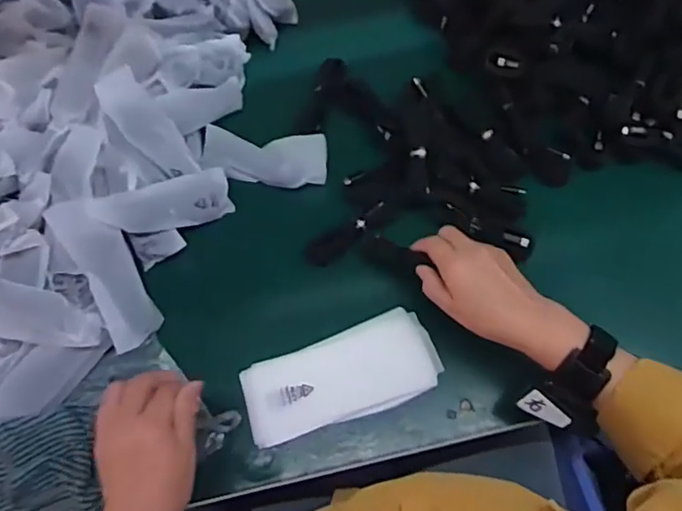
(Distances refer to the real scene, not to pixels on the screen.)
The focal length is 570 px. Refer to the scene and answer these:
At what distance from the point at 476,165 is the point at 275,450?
35.7cm

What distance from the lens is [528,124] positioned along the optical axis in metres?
0.620

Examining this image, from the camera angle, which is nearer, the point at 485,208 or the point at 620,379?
the point at 620,379

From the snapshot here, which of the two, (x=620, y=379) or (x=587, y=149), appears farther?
(x=587, y=149)

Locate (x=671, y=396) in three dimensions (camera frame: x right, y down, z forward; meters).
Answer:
(0.245, 0.104, 0.420)

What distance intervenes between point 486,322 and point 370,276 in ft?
0.480

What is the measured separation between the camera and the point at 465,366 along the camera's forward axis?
1.788 ft

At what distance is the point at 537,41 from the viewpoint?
0.625 meters

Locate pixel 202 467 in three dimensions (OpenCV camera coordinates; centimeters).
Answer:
(-12.9, 19.8, 52.8)

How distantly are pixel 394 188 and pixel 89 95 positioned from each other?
0.334 m

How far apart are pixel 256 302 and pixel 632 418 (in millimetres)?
364

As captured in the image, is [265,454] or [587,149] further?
[587,149]

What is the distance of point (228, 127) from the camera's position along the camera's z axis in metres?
0.661

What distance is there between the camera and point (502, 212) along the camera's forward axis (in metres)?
0.592

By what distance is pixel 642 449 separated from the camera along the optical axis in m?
0.420

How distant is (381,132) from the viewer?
627 millimetres

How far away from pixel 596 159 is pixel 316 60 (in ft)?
1.138

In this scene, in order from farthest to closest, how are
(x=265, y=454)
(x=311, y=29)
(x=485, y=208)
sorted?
1. (x=311, y=29)
2. (x=485, y=208)
3. (x=265, y=454)

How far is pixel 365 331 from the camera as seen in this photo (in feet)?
1.827

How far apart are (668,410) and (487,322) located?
0.144 meters

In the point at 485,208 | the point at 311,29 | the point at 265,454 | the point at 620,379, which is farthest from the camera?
the point at 311,29

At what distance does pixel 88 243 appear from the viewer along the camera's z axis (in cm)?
55.4

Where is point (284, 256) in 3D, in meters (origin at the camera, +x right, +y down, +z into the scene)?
(-0.061, 0.001, 0.613)
